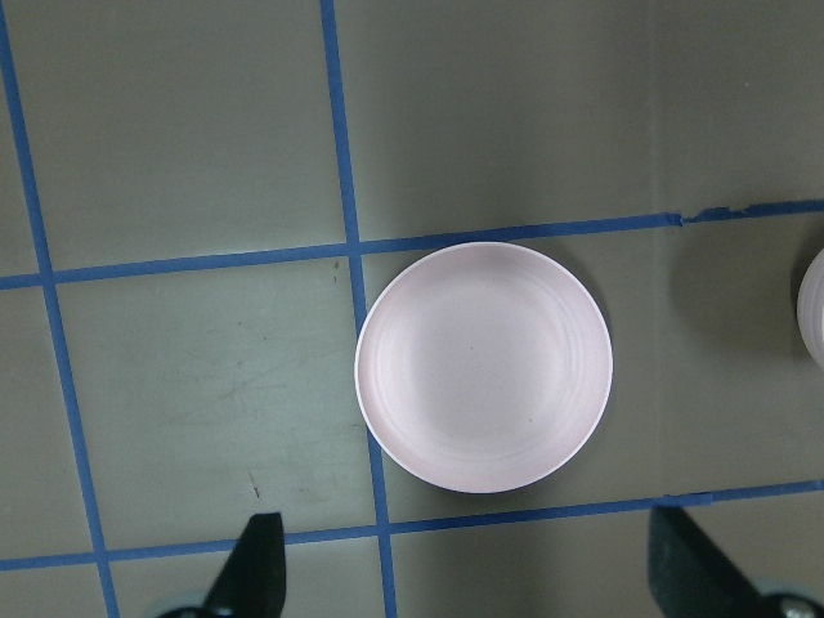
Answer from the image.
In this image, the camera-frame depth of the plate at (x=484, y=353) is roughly 48.2 cm.
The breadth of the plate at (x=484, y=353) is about 19.9 cm.
